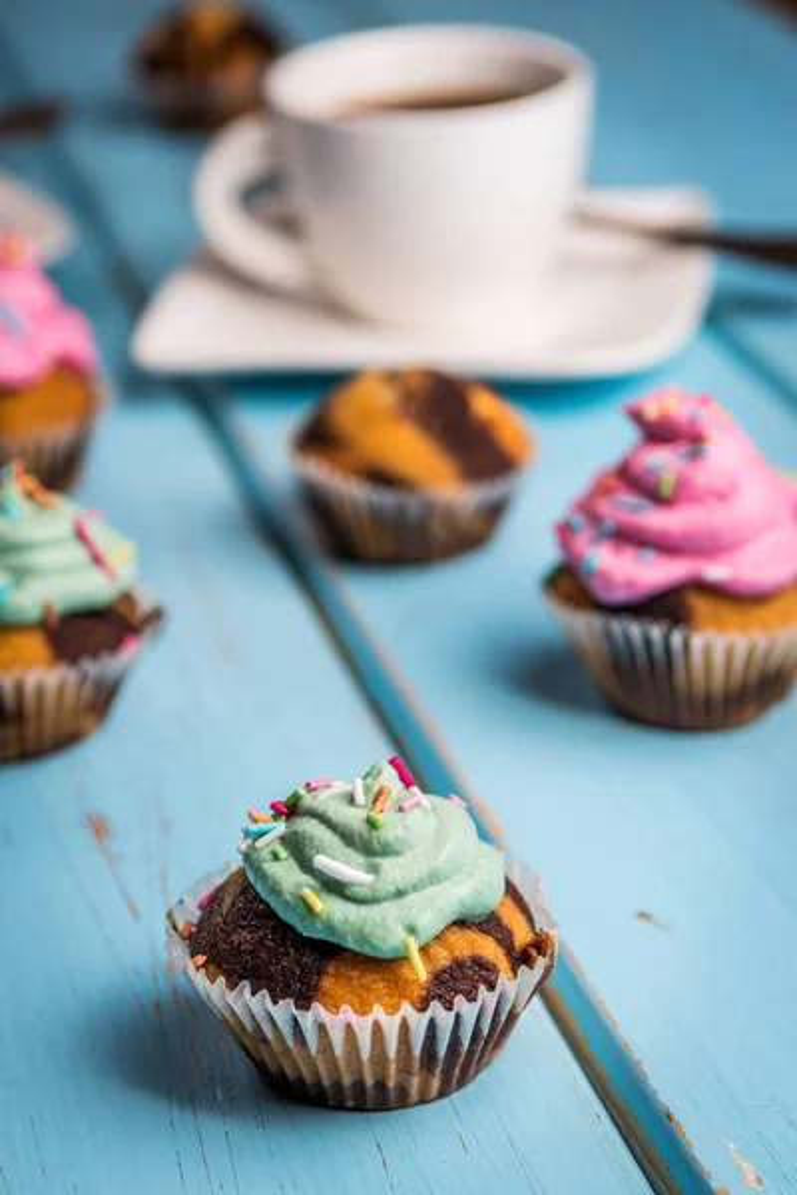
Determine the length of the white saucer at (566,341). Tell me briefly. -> About 0.163 metres.
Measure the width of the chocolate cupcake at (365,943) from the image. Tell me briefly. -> 0.070 metres
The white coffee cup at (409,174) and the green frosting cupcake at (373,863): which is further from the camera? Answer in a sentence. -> The white coffee cup is further away.
